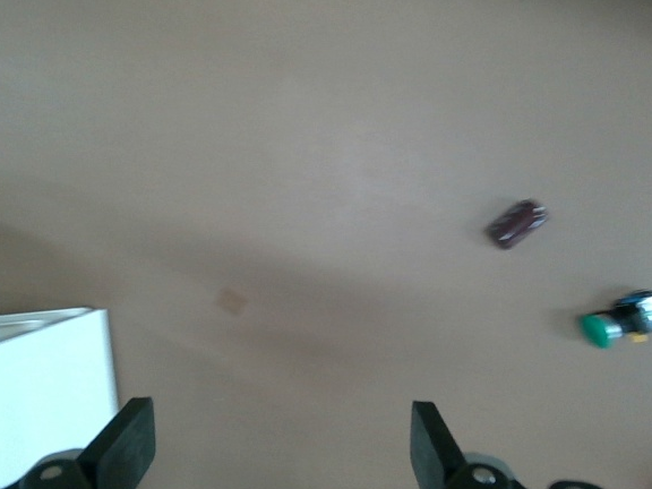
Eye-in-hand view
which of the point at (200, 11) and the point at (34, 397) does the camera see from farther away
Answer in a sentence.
In this photo, of the point at (200, 11) and the point at (34, 397), the more distant one is the point at (200, 11).
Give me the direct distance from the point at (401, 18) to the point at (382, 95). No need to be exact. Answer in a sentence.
The real-world distance between the point at (401, 18) and the point at (382, 95) is approximately 8 cm.
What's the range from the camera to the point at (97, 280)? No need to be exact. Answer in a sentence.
The z-distance from the camera to the point at (97, 280) is 50 cm.
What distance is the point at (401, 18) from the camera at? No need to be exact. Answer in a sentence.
The camera's distance to the point at (401, 18) comes out to 47 cm.
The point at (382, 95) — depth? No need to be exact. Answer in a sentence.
In camera coordinates, the point at (382, 95) has a depth of 47 cm.
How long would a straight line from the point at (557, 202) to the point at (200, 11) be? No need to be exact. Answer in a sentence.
The direct distance between the point at (557, 202) and the point at (200, 11) works out to 44 cm.
